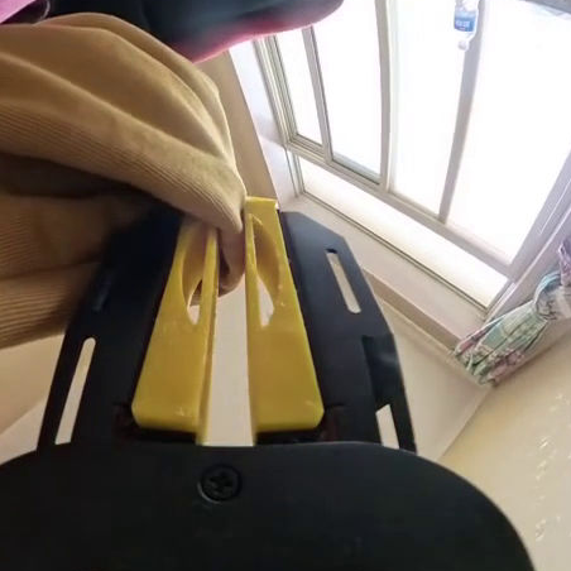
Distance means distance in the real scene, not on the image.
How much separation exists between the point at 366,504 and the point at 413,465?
0.42 inches

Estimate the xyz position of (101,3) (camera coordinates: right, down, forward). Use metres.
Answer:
(-0.186, -0.282, 0.255)

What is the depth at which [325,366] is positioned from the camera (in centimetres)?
7.8

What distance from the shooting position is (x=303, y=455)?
5.8 cm

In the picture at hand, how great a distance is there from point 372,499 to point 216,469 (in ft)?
0.083

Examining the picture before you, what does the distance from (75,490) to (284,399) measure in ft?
0.140

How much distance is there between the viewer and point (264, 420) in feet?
0.230

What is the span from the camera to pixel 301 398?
73mm

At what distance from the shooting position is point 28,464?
0.161ft

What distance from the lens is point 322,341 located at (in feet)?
0.270

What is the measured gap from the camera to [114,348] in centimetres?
7.4

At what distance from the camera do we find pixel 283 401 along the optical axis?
0.073 m

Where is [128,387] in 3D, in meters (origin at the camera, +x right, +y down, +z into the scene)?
(-0.031, 0.022, 0.069)

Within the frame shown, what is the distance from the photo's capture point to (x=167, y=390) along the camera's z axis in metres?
0.070

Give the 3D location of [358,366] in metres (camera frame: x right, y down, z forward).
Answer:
(0.016, 0.018, 0.078)
